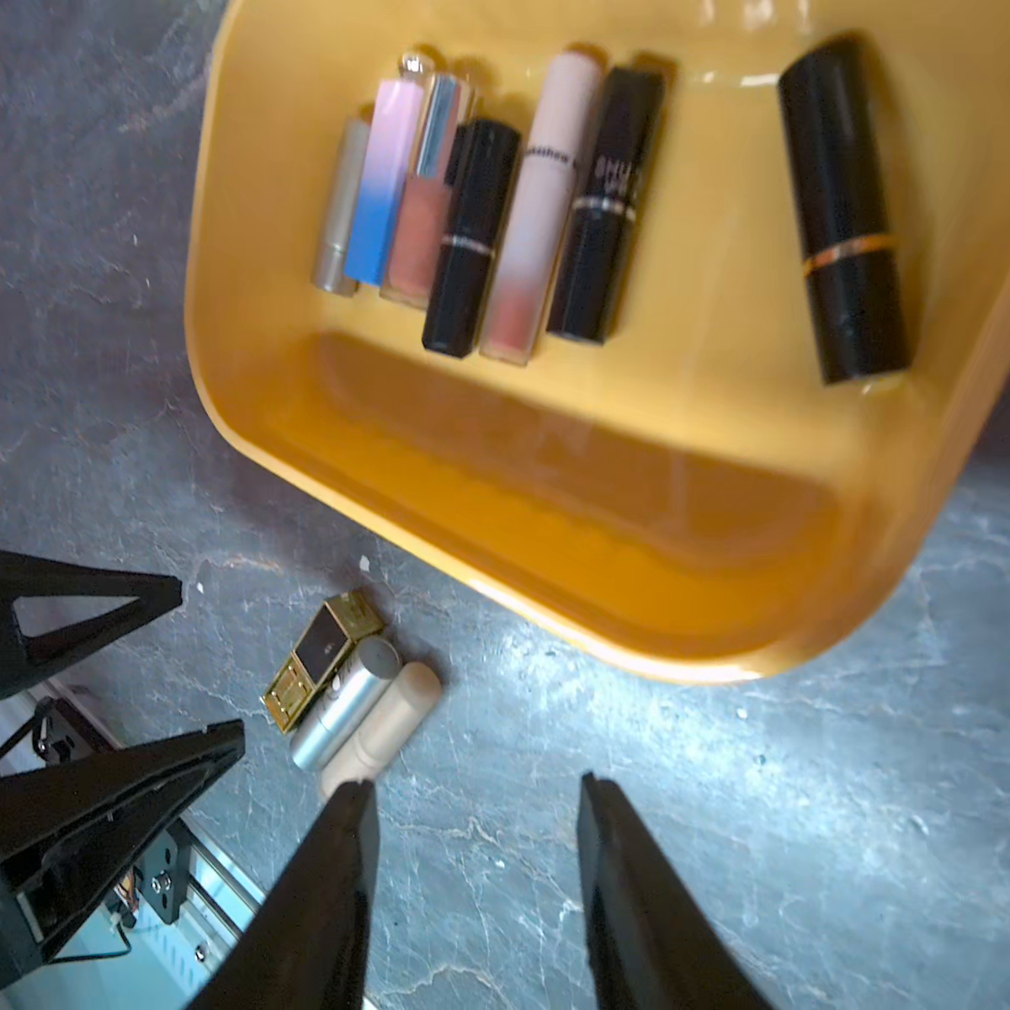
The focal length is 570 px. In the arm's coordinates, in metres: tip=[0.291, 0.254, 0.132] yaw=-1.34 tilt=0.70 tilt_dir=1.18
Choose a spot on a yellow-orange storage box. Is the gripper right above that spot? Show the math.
Yellow-orange storage box: at (546, 603)
Where the gripper would land: (675, 626)
Error right in the image ≈ -0.017 m
Error up in the image ≈ 0.019 m
Image right, in the arm's axes = (cos(yaw), sin(yaw)) = (cos(-1.34), sin(-1.34)) = (0.229, -0.973)
Image up, in the arm's axes = (-sin(yaw), cos(yaw)) = (0.973, 0.229)
Move = error right × image right + error up × image up = -0.017 × (0.229, -0.973) + 0.019 × (0.973, 0.229) = (0.015, 0.021) m
Target = tip + move = (0.291, 0.254) + (0.015, 0.021) = (0.306, 0.275) m
Distance to move = √(0.015² + 0.021²) = 0.026 m
Lined up (within 0.02 m)? 0.026 ≥ 0.02, so no
